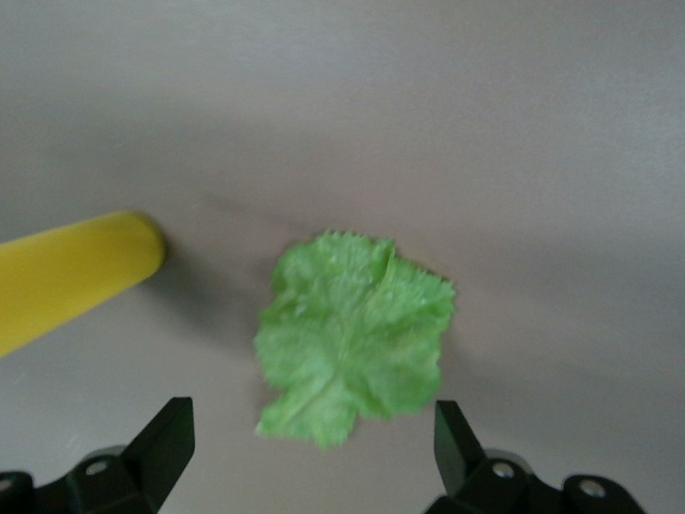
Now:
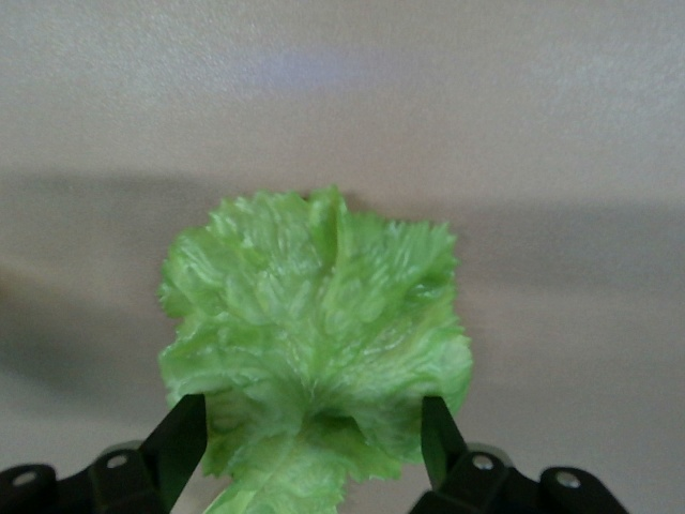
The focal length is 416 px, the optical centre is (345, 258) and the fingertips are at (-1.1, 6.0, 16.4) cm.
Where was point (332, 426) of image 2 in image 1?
[352, 381]
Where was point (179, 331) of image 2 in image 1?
[275, 299]
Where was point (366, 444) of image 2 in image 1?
[372, 397]
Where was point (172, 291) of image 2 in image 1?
[280, 275]
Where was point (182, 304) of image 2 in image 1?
[283, 284]
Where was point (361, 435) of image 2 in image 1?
[370, 390]
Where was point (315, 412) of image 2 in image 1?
[343, 369]
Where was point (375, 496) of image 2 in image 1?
[372, 431]
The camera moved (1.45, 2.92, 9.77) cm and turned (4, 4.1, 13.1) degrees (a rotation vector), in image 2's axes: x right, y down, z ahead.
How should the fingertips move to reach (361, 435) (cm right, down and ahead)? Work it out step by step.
Same point in image 1: (370, 390)
Lens distortion: small, but the point shifts too little to triangulate reliably
Depth ≈ 14.4 cm
Right of the camera = (x − centre x) × depth / focal length = (361 − 345) × 14.4 / 416 = 0.6 cm
Down from the camera = (y − centre y) × depth / focal length = (435 − 258) × 14.4 / 416 = 6.1 cm
Offset = (right, down, depth) − fingertips = (0.6, 6.1, 14.4) − (-1.1, 6.0, 16.4) = (1.7, 0.1, -2.0) cm
Would closing now pinch that exact spot? yes
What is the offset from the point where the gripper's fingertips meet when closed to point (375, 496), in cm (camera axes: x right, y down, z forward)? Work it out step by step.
Same point in image 1: (372, 431)
Lens distortion: small
Corrected for the turn = (372, 431) rotated by (-4, -4.1, -13.1) degrees = (386, 457)
Parallax in y = 457 − 496 = -39 px
Pixels from centre = 457 − 258 = 199 px
Depth = (focal length × move down − pixels from centre × move ahead) / parallax = (416 × 2.92 − 199 × 9.77) / (-39) = (1214.72 − 1944.23) / (-39) = -729.51 / (-39) = 18.7 cm
Right of the camera = (x − centre x) × depth / focal length = (375 − 345) × 18.7 / 416 = 1.3 cm
Down from the camera = (y − centre y) × depth / focal length = (496 − 258) × 18.7 / 416 = 10.7 cm
Offset = (right, down, depth) − fingertips = (1.3, 10.7, 18.7) − (-1.1, 6.0, 16.4) = (2.4, 4.7, 2.3) cm
Would closing now pinch that exact spot? no
